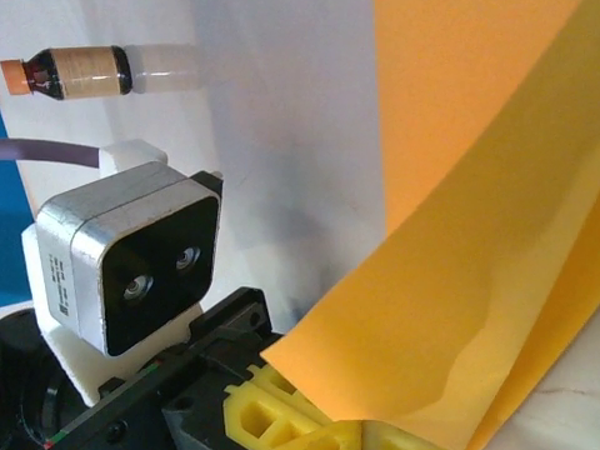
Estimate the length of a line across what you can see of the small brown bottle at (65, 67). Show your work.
Real size ≈ 4.2 cm
Edges: (64, 49), (68, 99)
Apparent size = √((68 - 64)² + (99 - 49)²) = 50 px
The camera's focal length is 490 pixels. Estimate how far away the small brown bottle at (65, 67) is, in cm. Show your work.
Distance = focal length × real size / apparent size = 490 × 4.2 / 50 = 41.2 cm
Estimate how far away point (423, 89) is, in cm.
11.0
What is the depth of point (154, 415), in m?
0.151
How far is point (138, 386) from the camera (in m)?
0.153
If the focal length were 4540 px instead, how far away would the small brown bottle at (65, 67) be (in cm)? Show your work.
Distance = focal length × real size / apparent size = 4540 × 4.2 / 50 = 381.4 cm
